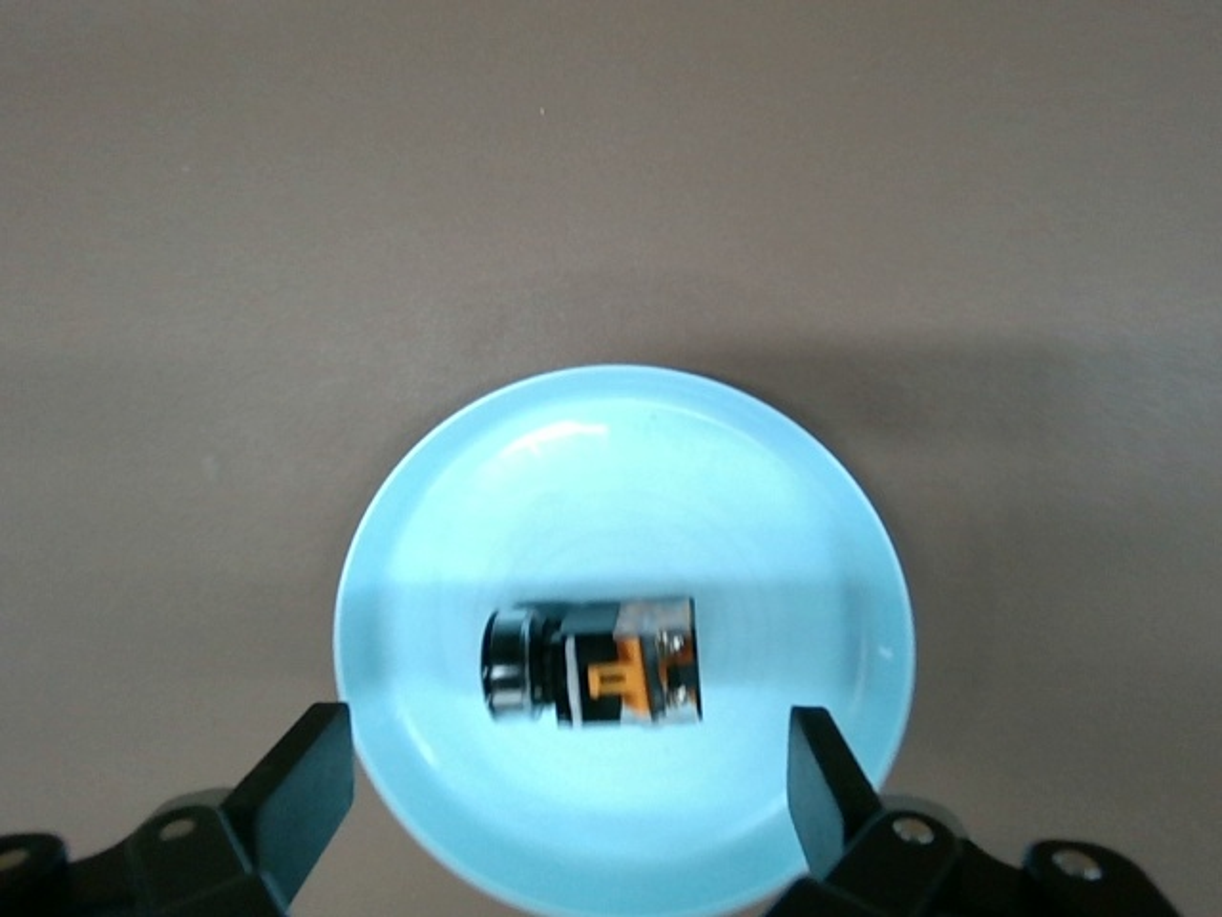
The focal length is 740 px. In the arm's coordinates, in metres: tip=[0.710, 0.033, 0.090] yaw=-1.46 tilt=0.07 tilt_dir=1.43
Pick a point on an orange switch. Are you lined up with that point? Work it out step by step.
Orange switch: pixel (598, 673)
Going straight down, the gripper lands at: (594, 664)
Error right in the picture ≈ 0.002 m
Error up in the picture ≈ -0.002 m
Picture right, in the arm's axes = (cos(yaw), sin(yaw)) = (cos(-1.46), sin(-1.46)) = (0.111, -0.994)
Picture up, in the arm's axes = (-sin(yaw), cos(yaw)) = (0.994, 0.111)
Move = error right · picture right + error up · picture up = 0.002 · (0.111, -0.994) + (-0.002) · (0.994, 0.111) = (-0.002, -0.002) m
New position = tip + move = (0.710, 0.033) + (-0.002, -0.002) = (0.708, 0.031) m
Length of the move = √((-0.002)² + (-0.002)²) = 0.003 m
Lined up (within 0.02 m)? 0.003 < 0.02, so yes
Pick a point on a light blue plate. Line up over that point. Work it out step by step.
Light blue plate: pixel (631, 459)
Going straight down, the gripper lands at: (594, 664)
Error right in the picture ≈ 0.011 m
Error up in the picture ≈ 0.059 m
Picture right, in the arm's axes = (cos(yaw), sin(yaw)) = (cos(-1.46), sin(-1.46)) = (0.111, -0.994)
Picture up, in the arm's axes = (-sin(yaw), cos(yaw)) = (0.994, 0.111)
Move = error right · picture right + error up · picture up = 0.011 · (0.111, -0.994) + 0.059 · (0.994, 0.111) = (0.060, -0.004) m
New position = tip + move = (0.710, 0.033) + (0.060, -0.004) = (0.770, 0.029) m
Length of the move = √(0.060² + (-0.004)²) = 0.060 m
Already lined up (within 0.02 m)? 0.060 ≥ 0.02, so no
